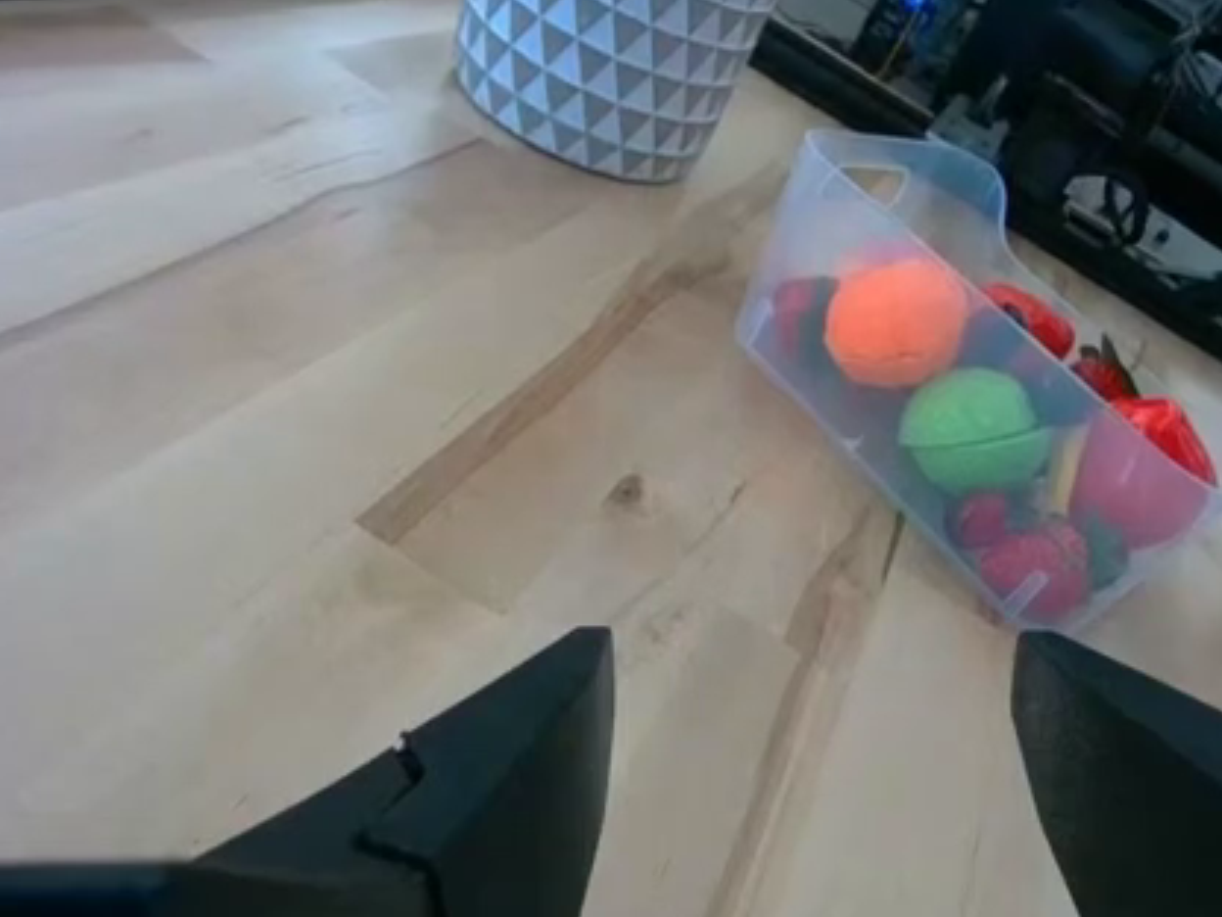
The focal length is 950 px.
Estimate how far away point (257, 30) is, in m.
0.30
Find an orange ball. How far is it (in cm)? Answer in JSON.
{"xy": [903, 307], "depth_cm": 29.9}
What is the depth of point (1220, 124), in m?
0.76
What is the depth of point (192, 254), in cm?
22.7
